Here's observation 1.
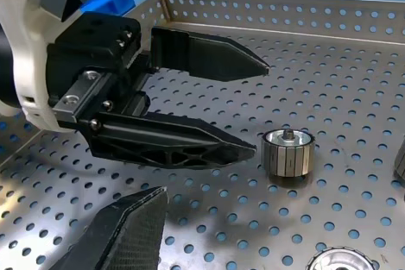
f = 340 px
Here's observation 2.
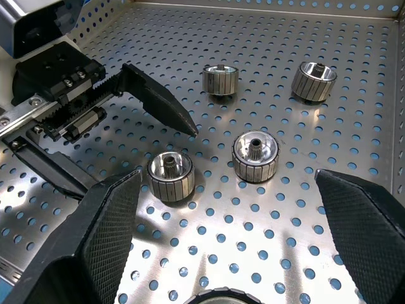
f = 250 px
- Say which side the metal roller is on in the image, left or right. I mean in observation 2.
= right
